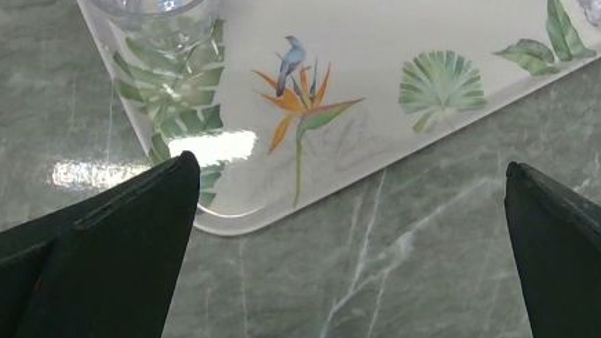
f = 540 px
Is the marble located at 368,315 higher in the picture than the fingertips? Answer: No.
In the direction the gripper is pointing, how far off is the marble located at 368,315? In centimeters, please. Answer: About 4cm along the axis.
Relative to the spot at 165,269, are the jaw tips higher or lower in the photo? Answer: The jaw tips are higher in the photo.
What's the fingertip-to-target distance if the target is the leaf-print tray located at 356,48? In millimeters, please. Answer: 255mm.
